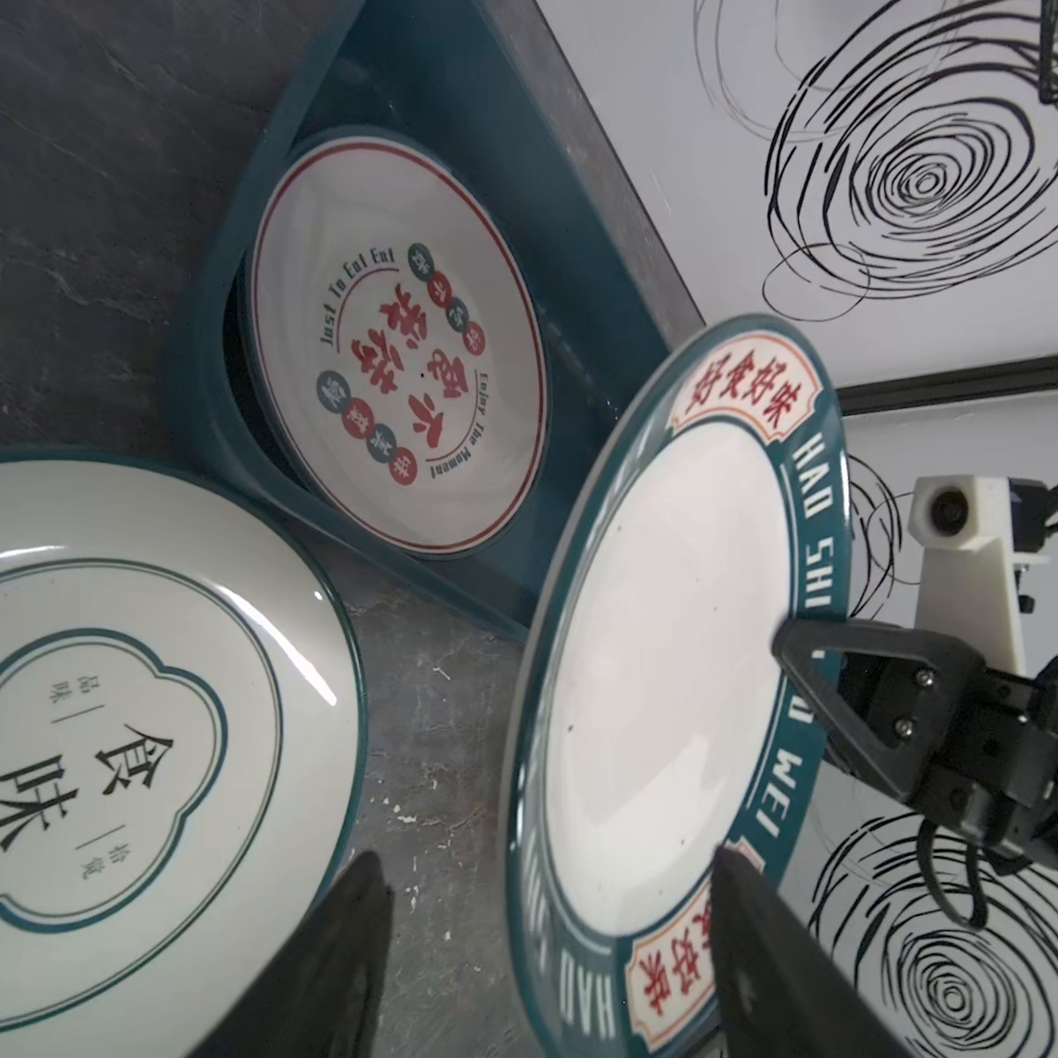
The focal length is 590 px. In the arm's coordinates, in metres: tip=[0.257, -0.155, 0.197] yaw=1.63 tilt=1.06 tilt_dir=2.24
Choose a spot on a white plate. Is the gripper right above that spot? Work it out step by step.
White plate: pixel (396, 339)
Going straight down, the gripper lands at: (96, 723)
Gap right in the picture ≈ 0.122 m
Gap up in the picture ≈ 0.157 m
Picture right, in the arm's axes = (cos(yaw), sin(yaw)) = (cos(1.63), sin(1.63)) = (-0.059, 0.998)
Picture up, in the arm's axes = (-sin(yaw), cos(yaw)) = (-0.998, -0.059)
Move = gap right * picture right + gap up * picture up = 0.122 * (-0.059, 0.998) + 0.157 * (-0.998, -0.059) = (-0.164, 0.112) m
Target = tip + move = (0.257, -0.155) + (-0.164, 0.112) = (0.093, -0.043) m
Length of the move = sqrt((-0.164)^2 + 0.112^2) = 0.199 m
Lined up (within 0.02 m)? 0.199 >= 0.02, so no
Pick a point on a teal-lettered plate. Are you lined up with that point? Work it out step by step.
Teal-lettered plate: pixel (666, 736)
Going straight down, the gripper lands at: (96, 723)
Gap right in the picture ≈ 0.104 m
Gap up in the picture ≈ -0.005 m
Picture right, in the arm's axes = (cos(yaw), sin(yaw)) = (cos(1.63), sin(1.63)) = (-0.059, 0.998)
Picture up, in the arm's axes = (-sin(yaw), cos(yaw)) = (-0.998, -0.059)
Move = gap right * picture right + gap up * picture up = 0.104 * (-0.059, 0.998) + (-0.005) * (-0.998, -0.059) = (-0.001, 0.104) m
Target = tip + move = (0.257, -0.155) + (-0.001, 0.104) = (0.256, -0.051) m
Length of the move = sqrt((-0.001)^2 + 0.104^2) = 0.104 m
Lined up (within 0.02 m)? 0.104 >= 0.02, so no
